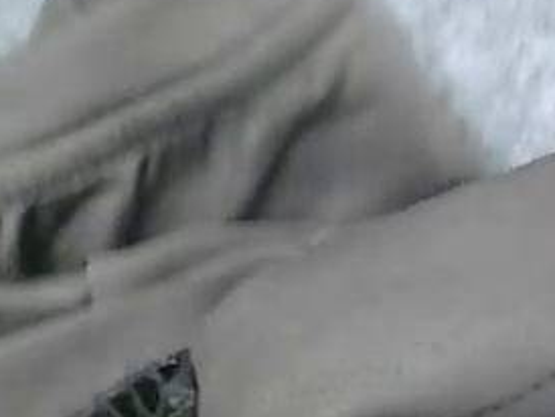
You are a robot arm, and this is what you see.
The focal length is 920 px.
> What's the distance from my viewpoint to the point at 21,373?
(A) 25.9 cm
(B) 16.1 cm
B
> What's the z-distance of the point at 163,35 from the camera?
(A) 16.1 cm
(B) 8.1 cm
A
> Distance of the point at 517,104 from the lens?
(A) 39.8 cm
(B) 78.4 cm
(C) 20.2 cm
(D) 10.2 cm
C
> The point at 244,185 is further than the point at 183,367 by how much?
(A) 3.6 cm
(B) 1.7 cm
A
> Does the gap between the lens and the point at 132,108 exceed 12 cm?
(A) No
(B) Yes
B
